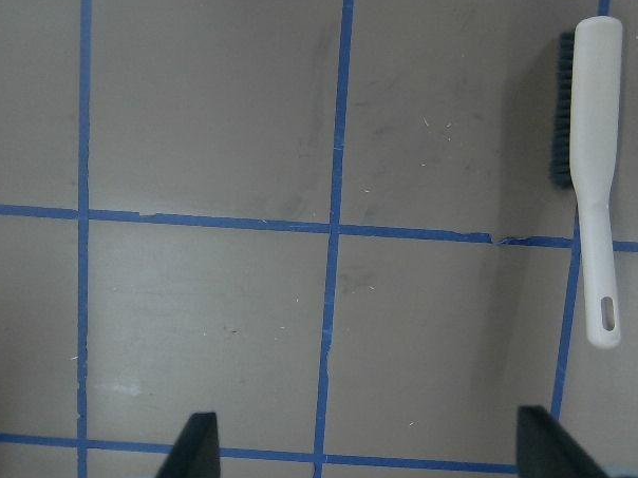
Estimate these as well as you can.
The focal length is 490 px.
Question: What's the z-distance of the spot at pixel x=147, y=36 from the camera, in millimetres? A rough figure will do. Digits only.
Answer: 457

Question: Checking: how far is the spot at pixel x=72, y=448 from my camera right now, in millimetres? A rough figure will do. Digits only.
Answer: 506

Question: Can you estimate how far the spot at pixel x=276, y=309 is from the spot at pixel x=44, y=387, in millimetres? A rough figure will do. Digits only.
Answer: 250

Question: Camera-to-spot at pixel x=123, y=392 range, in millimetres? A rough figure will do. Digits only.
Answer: 497

